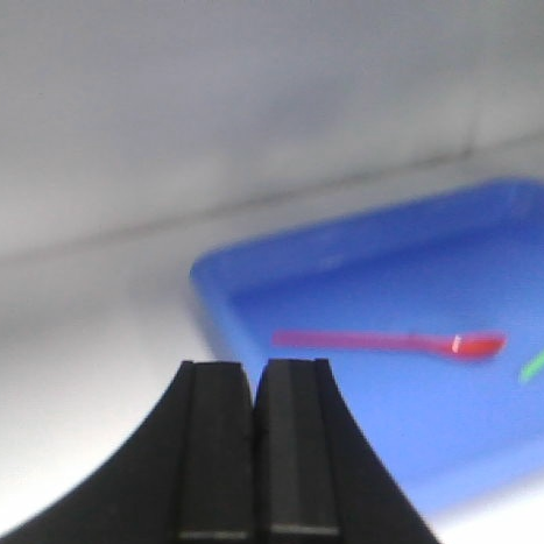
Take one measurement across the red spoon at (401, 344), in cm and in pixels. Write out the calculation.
Physical size ≈ 14.4 cm
Edges: (273, 343), (503, 346)
Size in the image = √((503 - 273)² + (346 - 343)²) = 230 px
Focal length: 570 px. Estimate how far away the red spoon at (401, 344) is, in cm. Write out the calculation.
Distance from the camera = focal length · physical size / size in the image = 570 · 14.4 / 230 = 35.7 cm
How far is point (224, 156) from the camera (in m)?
0.565
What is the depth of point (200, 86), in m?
0.528
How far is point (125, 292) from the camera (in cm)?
46.7
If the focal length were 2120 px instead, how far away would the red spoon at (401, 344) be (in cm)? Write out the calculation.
Distance from the camera = focal length · physical size / size in the image = 2120 · 14.4 / 230 = 132.7 cm
